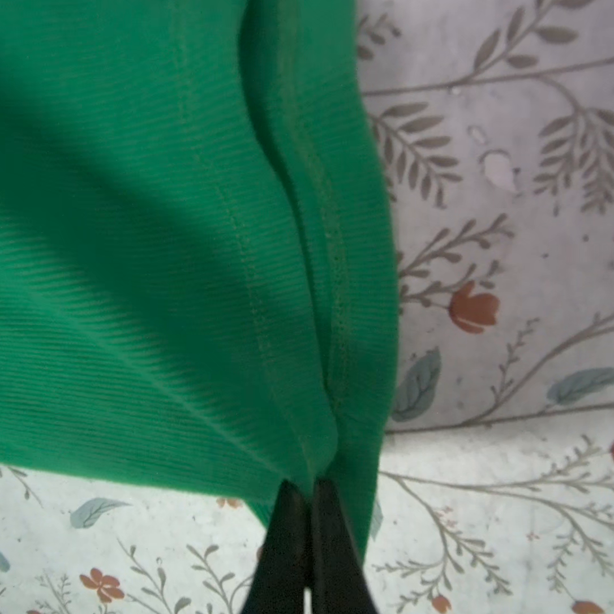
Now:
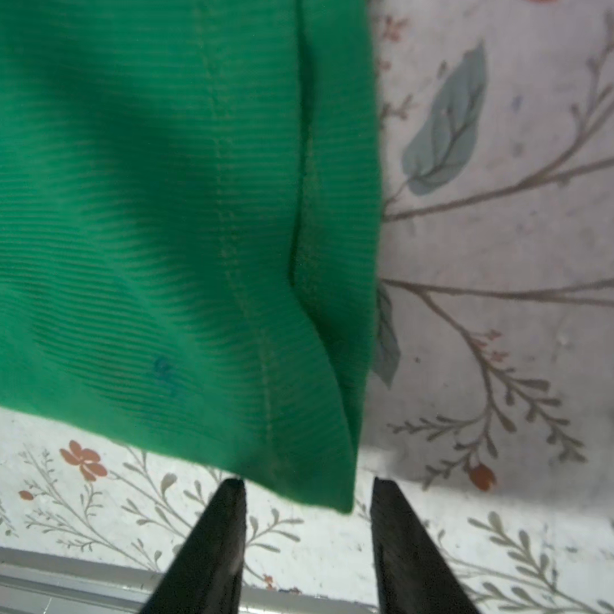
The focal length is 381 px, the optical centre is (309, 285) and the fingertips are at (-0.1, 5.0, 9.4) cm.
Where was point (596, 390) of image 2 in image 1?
[515, 547]
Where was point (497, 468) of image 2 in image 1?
[452, 598]
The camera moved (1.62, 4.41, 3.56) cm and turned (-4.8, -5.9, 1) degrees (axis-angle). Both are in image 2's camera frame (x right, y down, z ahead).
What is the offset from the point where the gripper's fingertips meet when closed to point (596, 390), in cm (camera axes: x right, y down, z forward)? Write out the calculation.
Same point in image 1: (515, 547)
Lens distortion: small, but non-square pixels can throw off triangulation
Depth ≈ 8.0 cm
Right of the camera = (x − centre x) × depth / focal length = (596 − 309) × 8.0 / 381 = 6.0 cm
Down from the camera = (y − centre y) × depth / focal length = (390 − 285) × 8.0 / 381 = 2.2 cm
From the fingertips = (right, down, depth) − fingertips = (6.0, 2.2, 8.0) − (-0.1, 5.0, 9.4) = (6.1, -2.8, -1.4) cm
Between the fingers? no
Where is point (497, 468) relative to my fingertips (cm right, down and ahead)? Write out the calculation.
Same point in image 1: (452, 598)
Lens distortion: small, but non-square pixels can throw off triangulation
Depth ≈ 9.3 cm
Right of the camera ≈ 4.6 cm
Down from the camera ≈ 4.2 cm
From the fingertips = (right, down, depth) − fingertips = (4.6, 4.2, 9.3) − (-0.1, 5.0, 9.4) = (4.7, -0.8, -0.1) cm
Between the fingers? maybe
